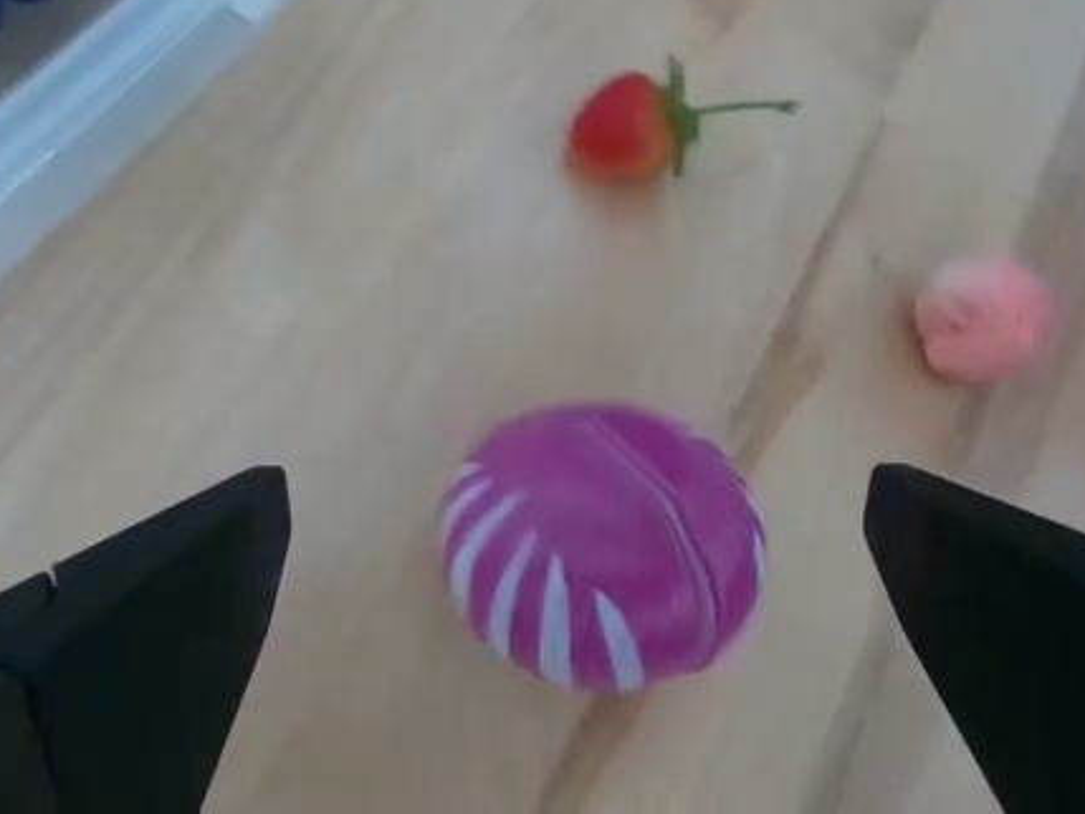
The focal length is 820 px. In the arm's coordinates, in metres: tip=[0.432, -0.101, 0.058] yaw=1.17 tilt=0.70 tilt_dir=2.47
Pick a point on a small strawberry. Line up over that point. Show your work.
Small strawberry: pixel (628, 125)
Spot straight below the gripper: (546, 528)
Error right in the image ≈ 0.027 m
Error up in the image ≈ 0.094 m
Image right, in the arm's axes = (cos(yaw), sin(yaw)) = (cos(1.17), sin(1.17)) = (0.390, 0.921)
Image up, in the arm's axes = (-sin(yaw), cos(yaw)) = (-0.921, 0.390)
Move = error right * image right + error up * image up = 0.027 * (0.390, 0.921) + 0.094 * (-0.921, 0.390) = (-0.076, 0.062) m
Goal = tip + move = (0.432, -0.101) + (-0.076, 0.062) = (0.356, -0.039) m
Distance to move = sqrt((-0.076)^2 + 0.062^2) = 0.098 m
Lined up before moving (within 0.02 m)? 0.098 >= 0.02, so no
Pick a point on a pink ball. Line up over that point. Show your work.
Pink ball: pixel (980, 317)
Spot straight below the gripper: (546, 528)
Error right in the image ≈ 0.105 m
Error up in the image ≈ 0.051 m
Image right, in the arm's axes = (cos(yaw), sin(yaw)) = (cos(1.17), sin(1.17)) = (0.390, 0.921)
Image up, in the arm's axes = (-sin(yaw), cos(yaw)) = (-0.921, 0.390)
Move = error right * image right + error up * image up = 0.105 * (0.390, 0.921) + 0.051 * (-0.921, 0.390) = (-0.006, 0.117) m
Goal = tip + move = (0.432, -0.101) + (-0.006, 0.117) = (0.426, 0.016) m
Distance to move = sqrt((-0.006)^2 + 0.117^2) = 0.117 m
Lined up before moving (within 0.02 m)? 0.117 >= 0.02, so no
